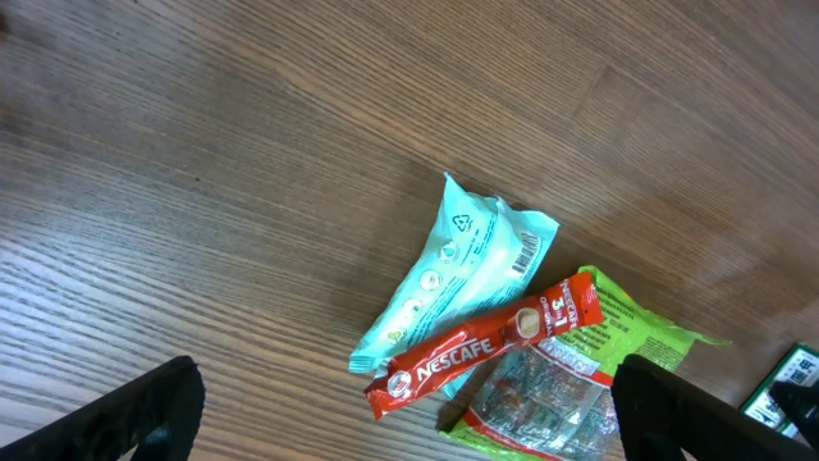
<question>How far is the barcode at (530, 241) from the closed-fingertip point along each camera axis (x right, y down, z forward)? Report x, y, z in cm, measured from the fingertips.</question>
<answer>(7.1, -2.8, 14.6)</answer>
